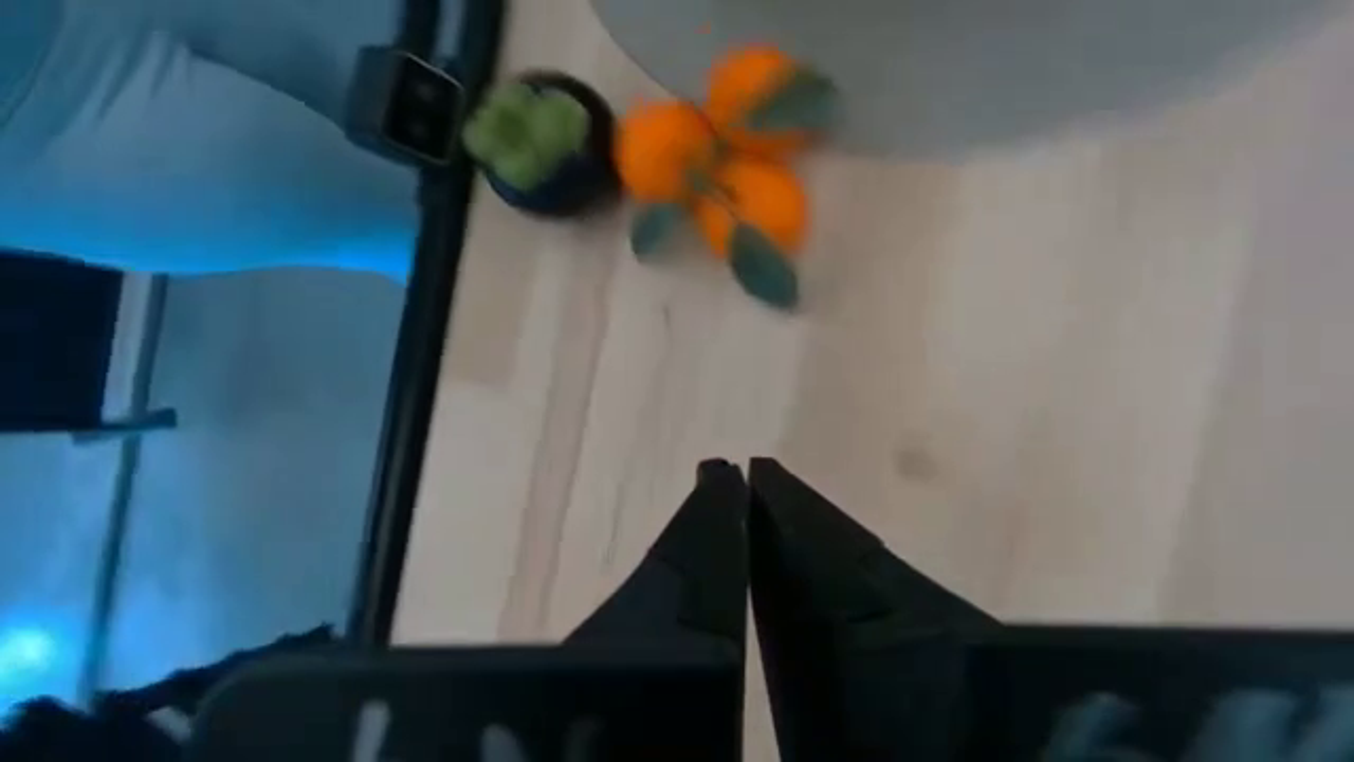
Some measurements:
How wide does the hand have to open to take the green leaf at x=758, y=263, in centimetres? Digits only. 2.2
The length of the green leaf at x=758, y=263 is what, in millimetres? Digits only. 35
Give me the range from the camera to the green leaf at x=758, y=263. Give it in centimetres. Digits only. 27.0
